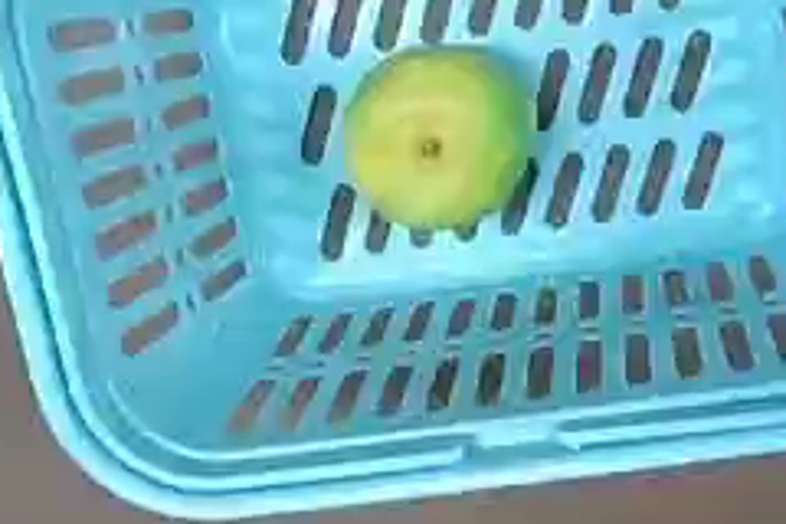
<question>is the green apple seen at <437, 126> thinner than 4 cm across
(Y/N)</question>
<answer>N</answer>
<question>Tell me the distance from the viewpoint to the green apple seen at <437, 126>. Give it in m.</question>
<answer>approximately 0.528 m</answer>
